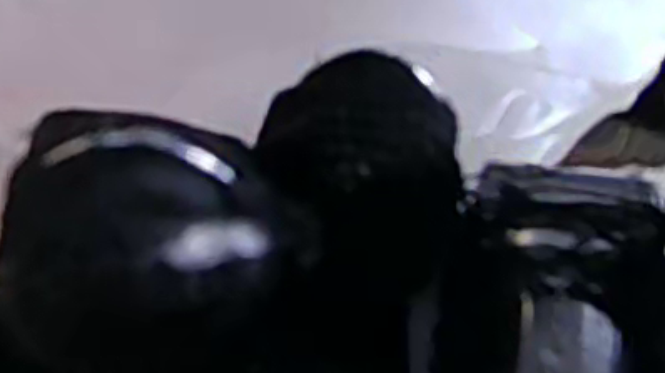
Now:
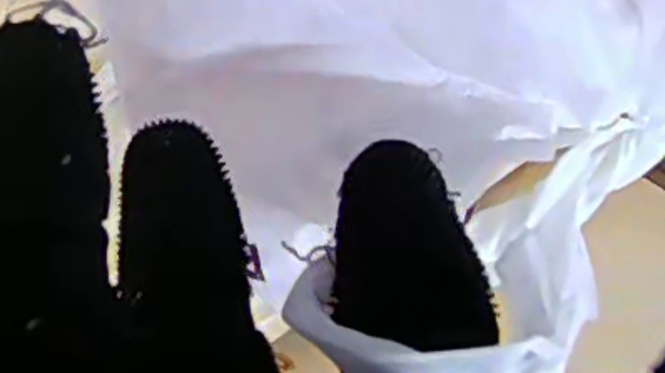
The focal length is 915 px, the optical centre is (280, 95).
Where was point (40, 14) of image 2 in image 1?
out of view
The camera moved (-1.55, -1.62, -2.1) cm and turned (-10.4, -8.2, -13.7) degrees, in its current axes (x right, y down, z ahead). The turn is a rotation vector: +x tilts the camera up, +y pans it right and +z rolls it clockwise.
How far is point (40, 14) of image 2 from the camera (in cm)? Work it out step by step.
In image 1: out of view, so can't triangulate
Depth by eye ≈ 27.2 cm
